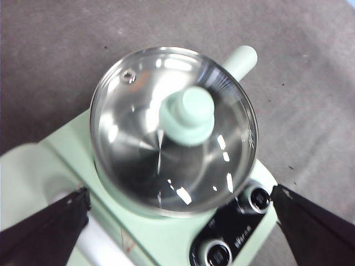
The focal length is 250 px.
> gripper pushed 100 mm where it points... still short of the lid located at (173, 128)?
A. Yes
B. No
B
